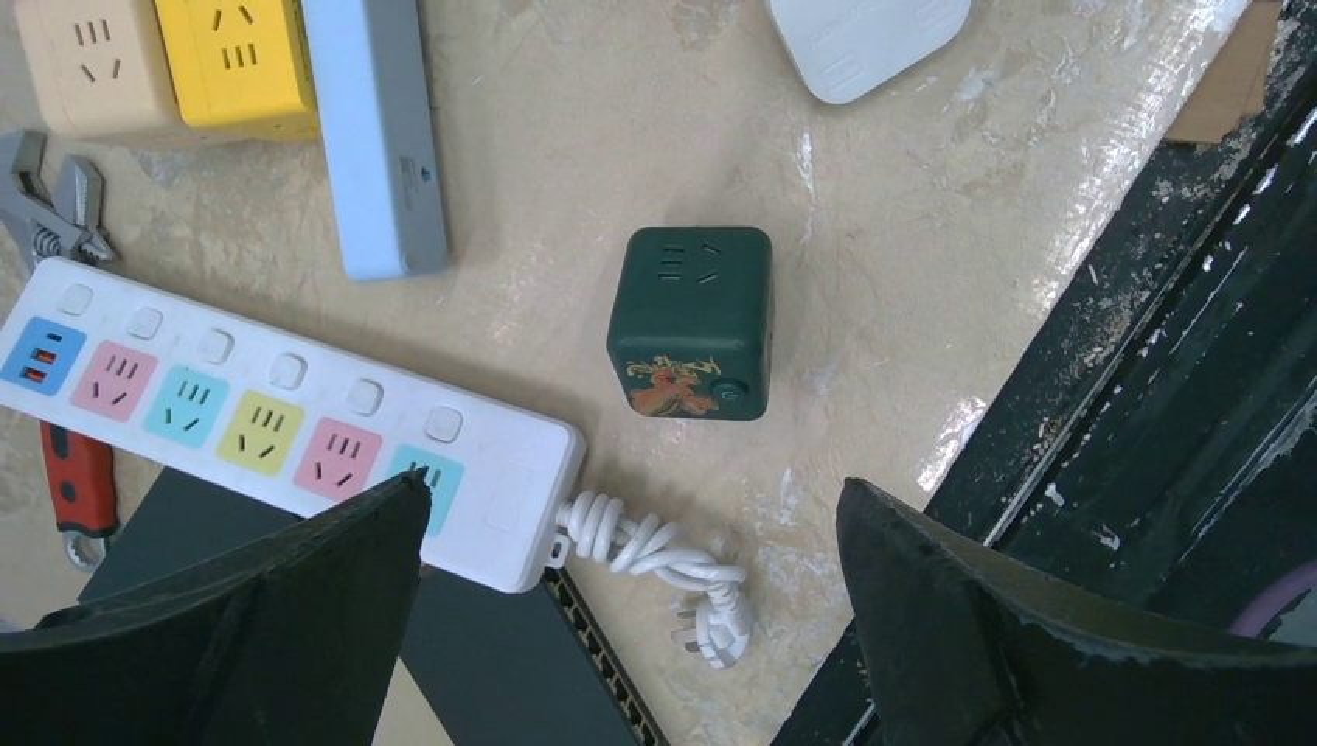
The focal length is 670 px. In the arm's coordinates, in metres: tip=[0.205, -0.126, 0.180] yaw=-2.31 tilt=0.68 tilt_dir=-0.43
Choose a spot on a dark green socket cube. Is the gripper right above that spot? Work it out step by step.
Dark green socket cube: at (693, 306)
Spot straight below the gripper: (711, 391)
Gap right in the image ≈ -0.006 m
Gap up in the image ≈ 0.031 m
Image right, in the arm's axes = (cos(yaw), sin(yaw)) = (cos(-2.31), sin(-2.31)) = (-0.674, -0.739)
Image up, in the arm's axes = (-sin(yaw), cos(yaw)) = (0.739, -0.674)
Move = gap right × image right + gap up × image up = -0.006 × (-0.674, -0.739) + 0.031 × (0.739, -0.674) = (0.027, -0.016) m
Target = tip + move = (0.205, -0.126) + (0.027, -0.016) = (0.232, -0.142) m
Length of the move = √(0.027² + (-0.016)²) = 0.031 m
Lined up (within 0.02 m)? 0.031 ≥ 0.02, so no
